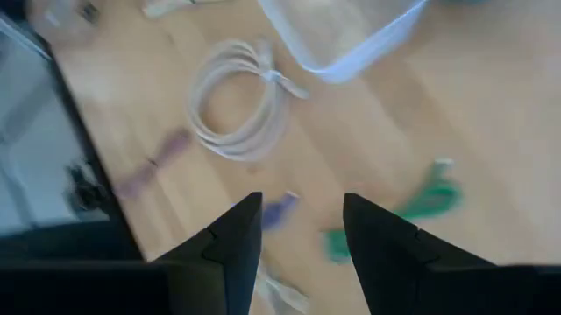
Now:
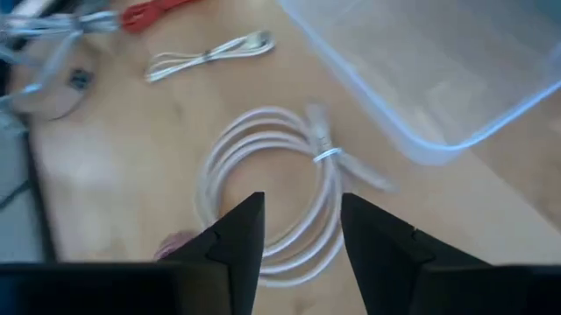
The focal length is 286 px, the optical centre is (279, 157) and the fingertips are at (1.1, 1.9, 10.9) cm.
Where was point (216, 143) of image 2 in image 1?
[199, 67]
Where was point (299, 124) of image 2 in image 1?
[253, 53]
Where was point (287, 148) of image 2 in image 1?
[246, 71]
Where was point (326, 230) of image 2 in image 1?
[265, 122]
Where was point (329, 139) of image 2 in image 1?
[271, 64]
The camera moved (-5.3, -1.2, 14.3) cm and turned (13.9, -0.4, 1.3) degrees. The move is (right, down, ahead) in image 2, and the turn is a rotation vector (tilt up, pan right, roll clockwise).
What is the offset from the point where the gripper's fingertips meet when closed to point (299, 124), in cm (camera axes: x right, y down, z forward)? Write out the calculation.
Match in image 1: (253, 53)
Lens distortion: small
Without the rotation = (253, 53) rotated by (-13.9, 0.4, -1.3) degrees = (255, 127)
Parallax in x = 255 - 299 = -44 px
Pixels from centre = 255 - 279 = -24 px
Depth = (focal length * move right - pixels from centre * move ahead) / parallax = (286 * (-5.3) - (-24) * 14.3) / (-44) = (-1515.8 - (-343.2)) / (-44) = -1172.6 / (-44) = 26.6 cm
Right of the camera = (x - centre x) * depth / focal length = (299 - 279) * 26.6 / 286 = 1.9 cm
Down from the camera = (y - centre y) * depth / focal length = (124 - 157) * 26.6 / 286 = -3.1 cm
Offset = (right, down, depth) - fingertips = (1.9, -3.1, 26.6) - (1.1, 1.9, 10.9) = (0.8, -5.0, 15.7) cm
Between the fingers? no
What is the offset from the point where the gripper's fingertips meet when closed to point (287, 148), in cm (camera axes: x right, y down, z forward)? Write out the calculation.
Match in image 1: (246, 71)
Lens distortion: small
Without the rotation = (246, 71) rotated by (-13.9, 0.4, -1.3) degrees = (248, 144)
Parallax in x = 248 - 287 = -39 px
Pixels from centre = 248 - 279 = -31 px
Depth = (focal length * move right - pixels from centre * move ahead) / parallax = (286 * (-5.3) - (-31) * 14.3) / (-39) = (-1515.8 - (-443.3)) / (-39) = -1072.5 / (-39) = 27.5 cm
Right of the camera = (x - centre x) * depth / focal length = (287 - 279) * 27.5 / 286 = 0.8 cm
Down from the camera = (y - centre y) * depth / focal length = (148 - 157) * 27.5 / 286 = -0.9 cm
Offset = (right, down, depth) - fingertips = (0.8, -0.9, 27.5) - (1.1, 1.9, 10.9) = (-0.3, -2.8, 16.6) cm
Between the fingers? no
